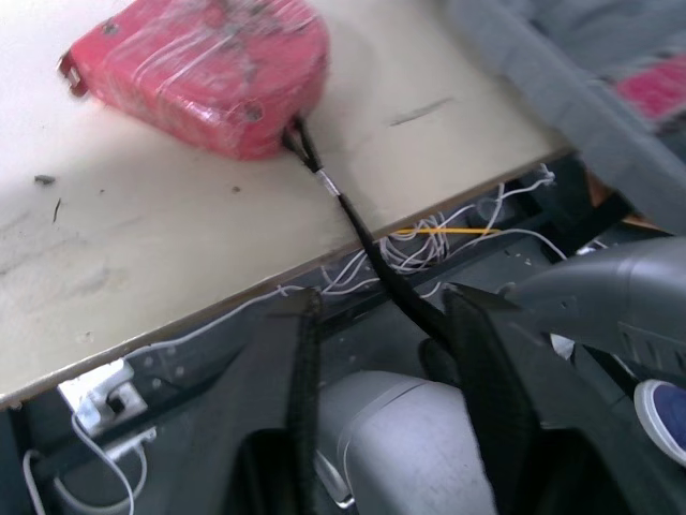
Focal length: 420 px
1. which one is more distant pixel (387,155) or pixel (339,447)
Pixel (339,447).
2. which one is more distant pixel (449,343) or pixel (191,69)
Pixel (191,69).
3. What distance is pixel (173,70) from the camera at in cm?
Approx. 11.6cm.
